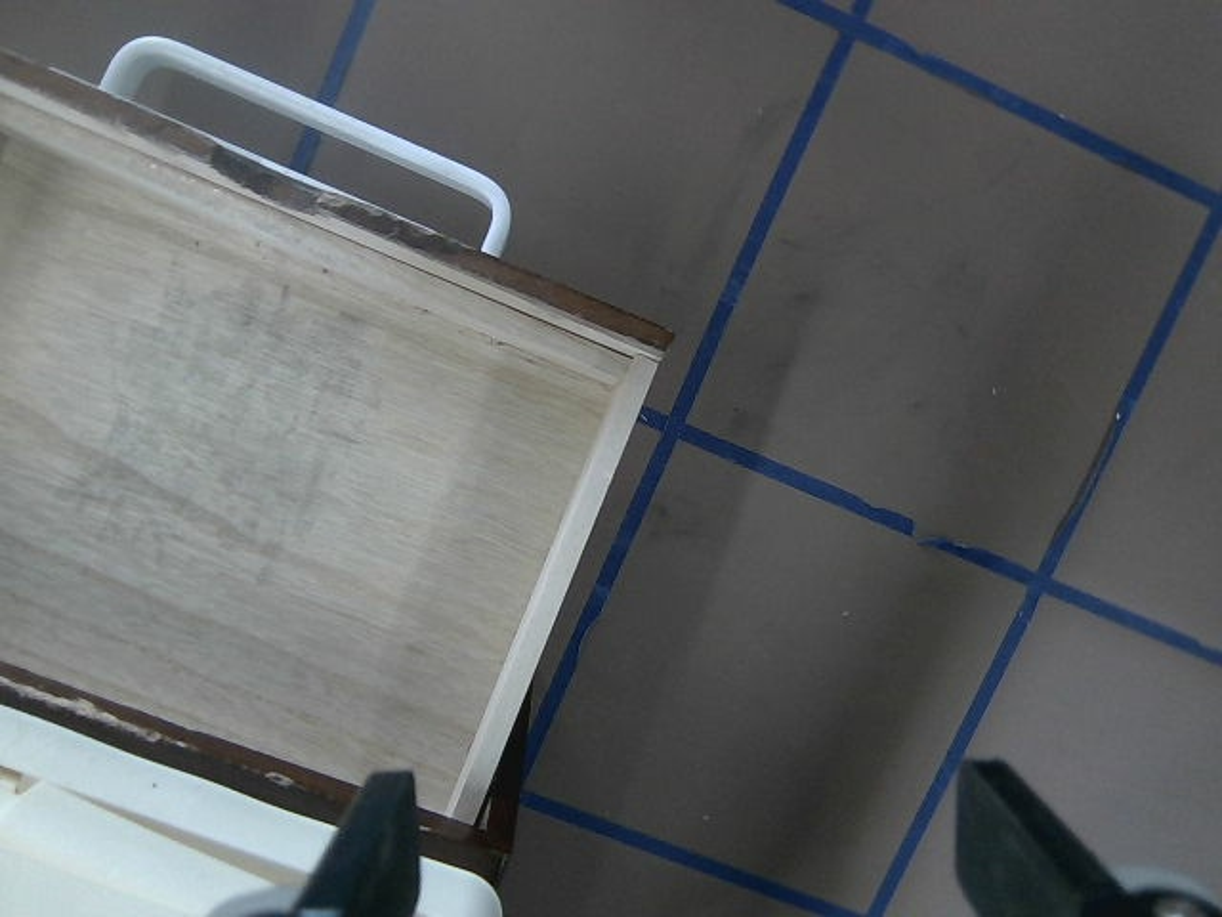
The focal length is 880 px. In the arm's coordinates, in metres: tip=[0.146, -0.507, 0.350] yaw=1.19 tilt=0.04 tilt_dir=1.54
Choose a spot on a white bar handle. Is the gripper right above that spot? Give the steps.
White bar handle: pixel (149, 52)
Going straight down, the gripper lands at: (614, 513)
Error right in the image: about -0.183 m
Error up in the image: about 0.206 m
Image right, in the arm's axes = (cos(yaw), sin(yaw)) = (cos(1.19), sin(1.19)) = (0.372, 0.928)
Image up, in the arm's axes = (-sin(yaw), cos(yaw)) = (-0.928, 0.372)
Move = error right * image right + error up * image up = -0.183 * (0.372, 0.928) + 0.206 * (-0.928, 0.372) = (-0.259, -0.093) m
Target = tip + move = (0.146, -0.507) + (-0.259, -0.093) = (-0.113, -0.600) m
Distance to move = sqrt((-0.259)^2 + (-0.093)^2) = 0.275 m
Lined up (within 0.02 m)? 0.275 >= 0.02, so no
